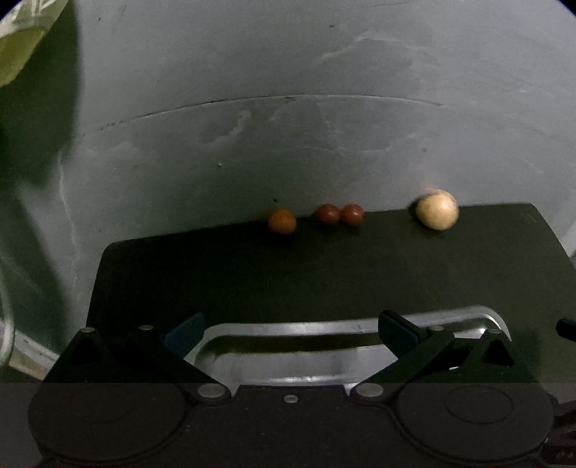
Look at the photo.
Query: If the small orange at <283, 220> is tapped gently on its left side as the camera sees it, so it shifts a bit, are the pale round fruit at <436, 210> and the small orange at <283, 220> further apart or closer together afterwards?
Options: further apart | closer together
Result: closer together
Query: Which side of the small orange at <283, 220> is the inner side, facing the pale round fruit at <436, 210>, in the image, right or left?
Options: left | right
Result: right
